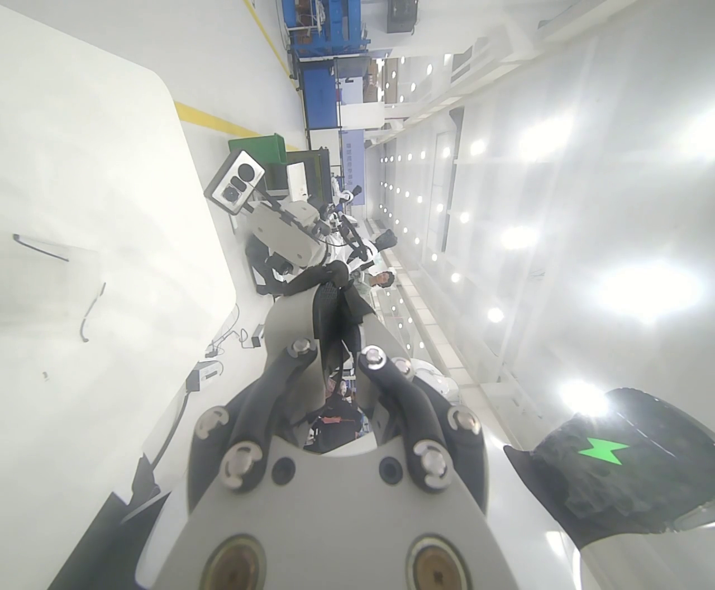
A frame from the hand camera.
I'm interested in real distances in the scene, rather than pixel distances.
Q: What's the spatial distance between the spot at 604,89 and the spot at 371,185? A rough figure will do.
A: That's roughly 4.8m.
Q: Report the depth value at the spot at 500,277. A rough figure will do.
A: 4.9m.
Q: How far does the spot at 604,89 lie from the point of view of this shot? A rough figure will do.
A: About 3.2m from the camera.
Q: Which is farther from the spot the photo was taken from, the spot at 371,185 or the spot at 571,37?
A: I'd go with the spot at 371,185.
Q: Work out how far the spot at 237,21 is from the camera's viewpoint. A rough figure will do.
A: Looks like 2.7m.
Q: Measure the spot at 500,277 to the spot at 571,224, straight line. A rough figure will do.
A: It comes to 1.4m.
